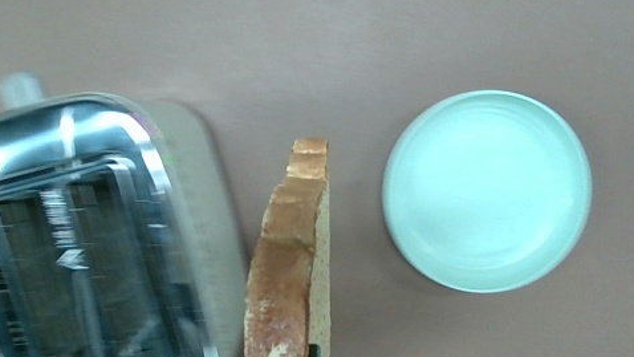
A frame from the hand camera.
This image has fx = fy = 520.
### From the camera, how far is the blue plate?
Roughly 0.513 meters

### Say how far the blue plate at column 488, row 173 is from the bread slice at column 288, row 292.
Roughly 0.420 meters

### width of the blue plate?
Roughly 0.203 meters

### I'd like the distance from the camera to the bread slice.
Roughly 0.136 meters

